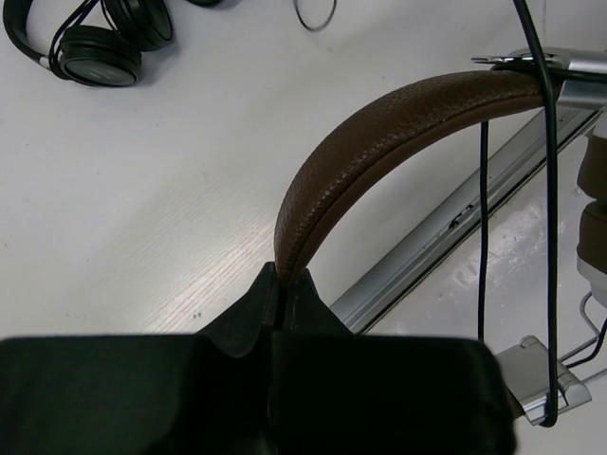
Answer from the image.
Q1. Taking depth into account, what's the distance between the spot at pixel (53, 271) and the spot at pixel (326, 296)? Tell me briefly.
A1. It's about 28 cm.

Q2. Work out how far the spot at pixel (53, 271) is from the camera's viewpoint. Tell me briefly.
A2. It's about 38 cm away.

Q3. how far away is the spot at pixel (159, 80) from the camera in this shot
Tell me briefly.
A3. Close to 39 cm.

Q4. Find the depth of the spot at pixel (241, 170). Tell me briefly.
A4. I'd estimate 38 cm.

